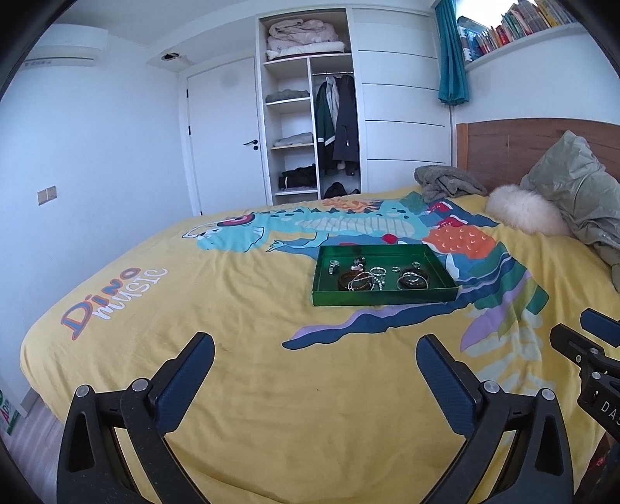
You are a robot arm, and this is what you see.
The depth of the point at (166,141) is 190.7 centimeters.
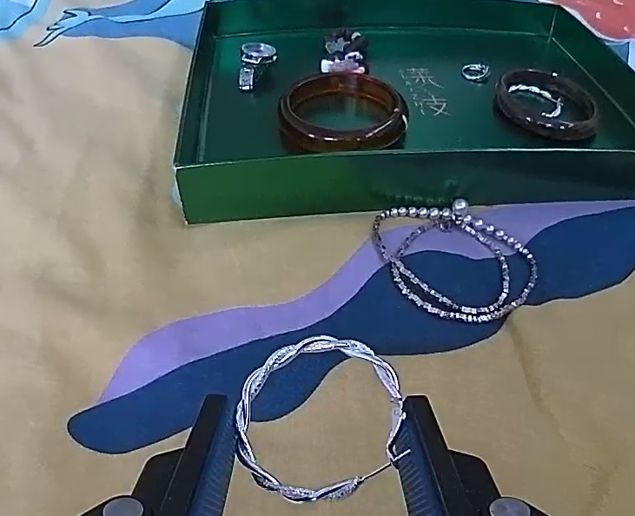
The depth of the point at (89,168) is 27.9 centimeters.
